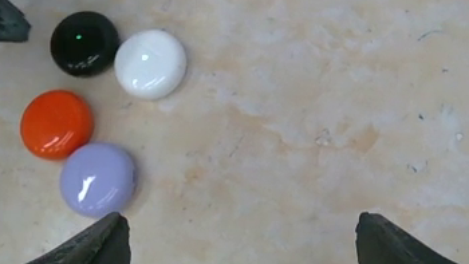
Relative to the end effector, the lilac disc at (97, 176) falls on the left.
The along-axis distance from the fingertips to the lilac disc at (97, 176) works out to 0.120 m.
